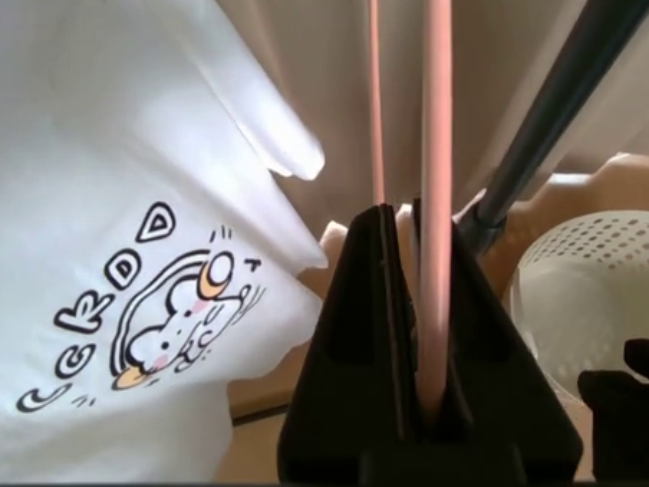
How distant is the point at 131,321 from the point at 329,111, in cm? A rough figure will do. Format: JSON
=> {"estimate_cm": 35}
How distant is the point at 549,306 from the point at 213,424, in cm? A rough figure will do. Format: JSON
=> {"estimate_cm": 83}
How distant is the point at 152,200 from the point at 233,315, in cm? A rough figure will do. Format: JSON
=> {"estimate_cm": 23}
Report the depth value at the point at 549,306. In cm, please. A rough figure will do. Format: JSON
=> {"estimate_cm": 112}
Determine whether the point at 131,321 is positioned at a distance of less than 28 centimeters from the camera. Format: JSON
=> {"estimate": false}
